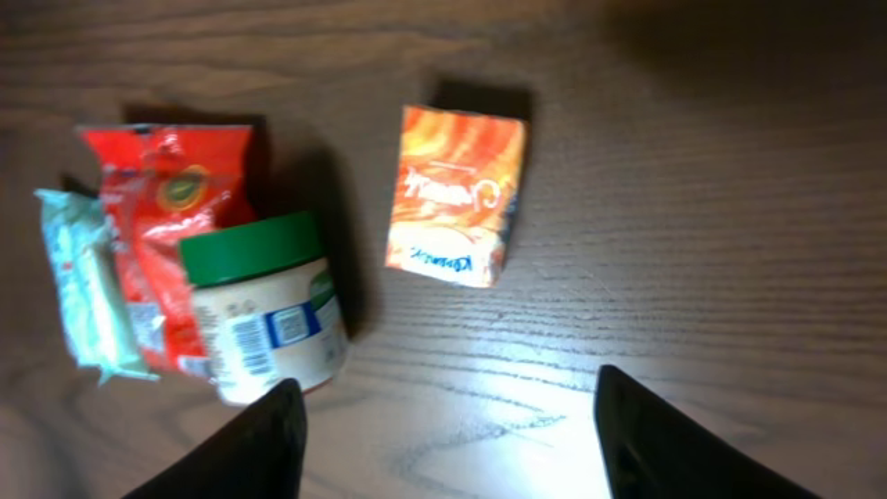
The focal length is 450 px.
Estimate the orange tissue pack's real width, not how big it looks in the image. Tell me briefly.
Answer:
My estimate is 5.2 cm.
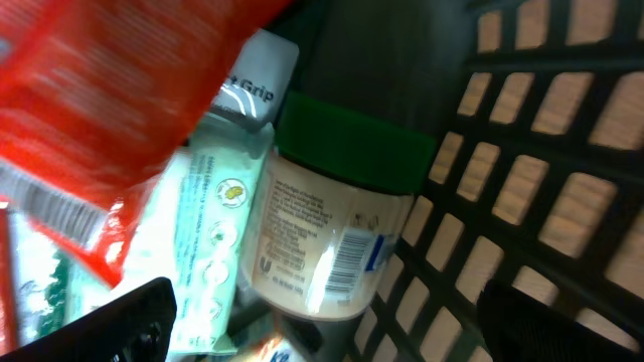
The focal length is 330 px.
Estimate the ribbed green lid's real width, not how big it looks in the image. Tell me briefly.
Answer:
My estimate is 2.3 cm.
